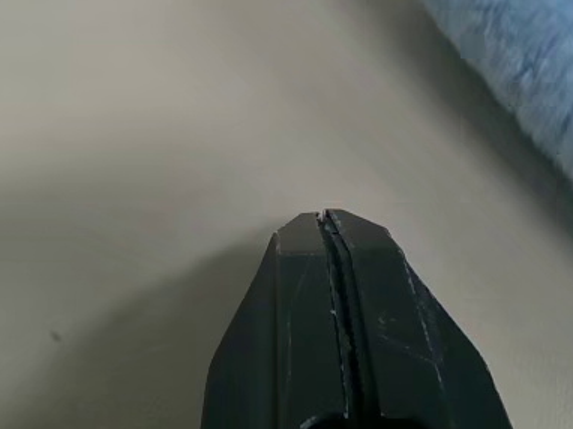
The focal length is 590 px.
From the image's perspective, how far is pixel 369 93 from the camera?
123 millimetres

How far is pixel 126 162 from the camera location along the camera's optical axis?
0.11m

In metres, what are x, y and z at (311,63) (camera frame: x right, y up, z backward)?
(0.005, 0.032, -0.125)

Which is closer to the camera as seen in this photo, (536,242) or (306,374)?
(306,374)

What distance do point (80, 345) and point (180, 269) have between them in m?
0.02

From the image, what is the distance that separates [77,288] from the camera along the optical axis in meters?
0.10

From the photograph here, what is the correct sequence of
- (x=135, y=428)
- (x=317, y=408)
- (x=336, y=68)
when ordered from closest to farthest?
(x=317, y=408)
(x=135, y=428)
(x=336, y=68)

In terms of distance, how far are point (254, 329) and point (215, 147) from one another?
0.05 metres

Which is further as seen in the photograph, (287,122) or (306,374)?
(287,122)

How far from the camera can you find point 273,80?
0.12m

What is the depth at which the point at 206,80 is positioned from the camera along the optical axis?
120 mm

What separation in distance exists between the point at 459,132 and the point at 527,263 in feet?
0.10

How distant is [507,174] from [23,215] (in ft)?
0.30

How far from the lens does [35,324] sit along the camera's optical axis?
9.4 cm

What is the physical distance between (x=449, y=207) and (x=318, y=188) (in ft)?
0.08

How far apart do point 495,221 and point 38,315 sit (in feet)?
0.27

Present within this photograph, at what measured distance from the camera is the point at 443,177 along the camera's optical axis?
0.381ft

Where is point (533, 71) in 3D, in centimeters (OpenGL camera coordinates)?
(4.1, 2.4, -9.7)

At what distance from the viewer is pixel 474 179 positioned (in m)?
0.12

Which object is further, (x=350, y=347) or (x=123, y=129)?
(x=123, y=129)

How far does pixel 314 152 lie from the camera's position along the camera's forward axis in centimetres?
11.6

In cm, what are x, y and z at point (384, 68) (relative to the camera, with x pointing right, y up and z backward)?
(2.1, 3.2, -12.6)

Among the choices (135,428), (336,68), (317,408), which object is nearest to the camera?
(317,408)
